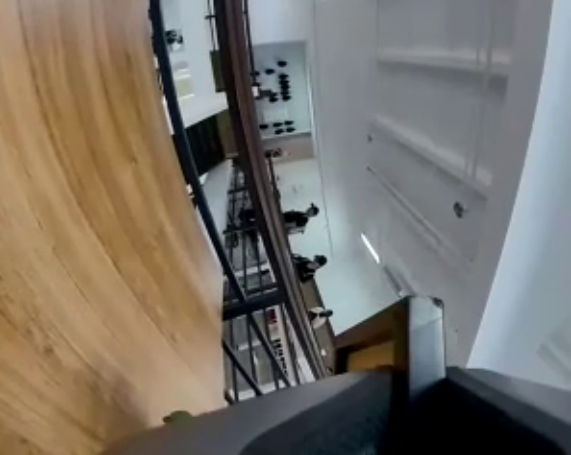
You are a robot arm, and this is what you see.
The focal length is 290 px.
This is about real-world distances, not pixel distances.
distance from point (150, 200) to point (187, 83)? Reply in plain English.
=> Point (187, 83) lies at a distance from point (150, 200) of about 480.5 centimetres.
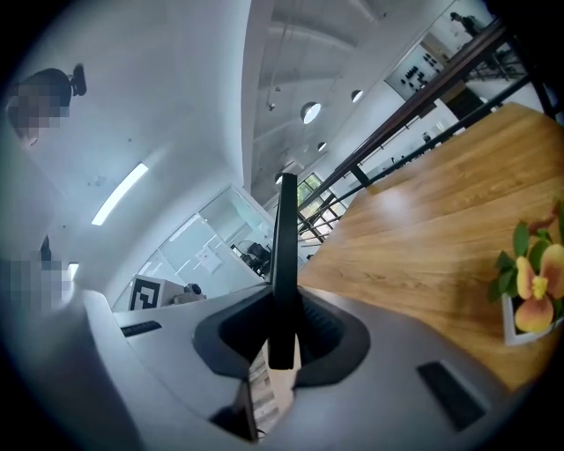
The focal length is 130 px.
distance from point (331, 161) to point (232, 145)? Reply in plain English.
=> Point (232, 145) lies at a distance from point (331, 161) of about 550.1 centimetres.
